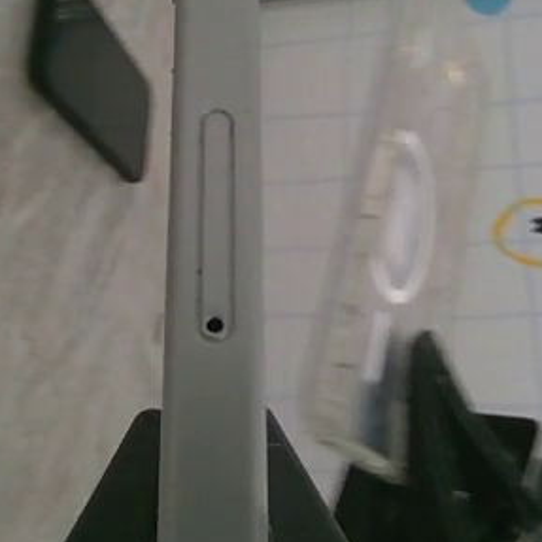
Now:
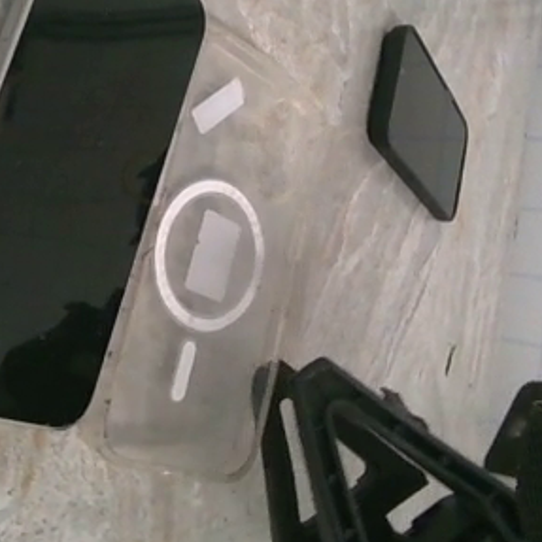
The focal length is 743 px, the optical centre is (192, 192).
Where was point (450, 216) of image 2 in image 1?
[138, 176]
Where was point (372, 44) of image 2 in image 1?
out of view
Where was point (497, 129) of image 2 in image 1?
hidden
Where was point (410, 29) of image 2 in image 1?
out of view
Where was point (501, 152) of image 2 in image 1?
hidden
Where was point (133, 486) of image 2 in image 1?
out of view
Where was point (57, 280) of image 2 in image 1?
out of view
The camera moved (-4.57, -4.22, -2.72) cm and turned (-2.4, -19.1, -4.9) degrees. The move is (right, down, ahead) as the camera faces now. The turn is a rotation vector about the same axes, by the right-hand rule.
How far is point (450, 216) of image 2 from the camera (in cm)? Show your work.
In image 1: (138, 176)
Lens distortion: small
Corrected for the turn = (138, 176) rotated by (2.4, 19.1, 4.9) degrees = (393, 150)
Shift in y = 150 − 216 = -66 px
Pixels from centre = 150 − 192 = -42 px
Depth = (focal length × move down − pixels from centre × move ahead) / shift = (743 × (-4.22) − (-42) × (-2.72)) / (-66) = (-3135.46 − 114.24) / (-66) = -3249.7 / (-66) = 49.2 cm
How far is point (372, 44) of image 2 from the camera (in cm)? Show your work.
In image 1: out of view, so can't triangulate
Depth by eye ≈ 39.9 cm
